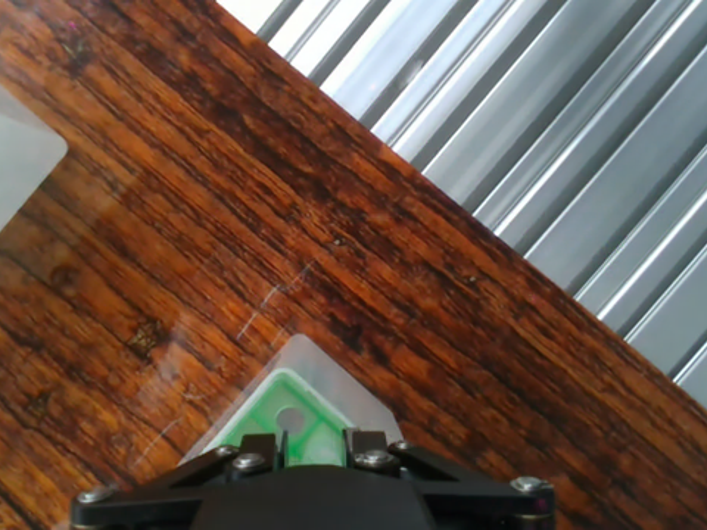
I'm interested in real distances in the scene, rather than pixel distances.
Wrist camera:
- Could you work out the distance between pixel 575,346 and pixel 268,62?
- Approximately 251 mm.
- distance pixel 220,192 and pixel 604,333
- Approximately 247 mm.
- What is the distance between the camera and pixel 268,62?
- Approximately 395 mm.
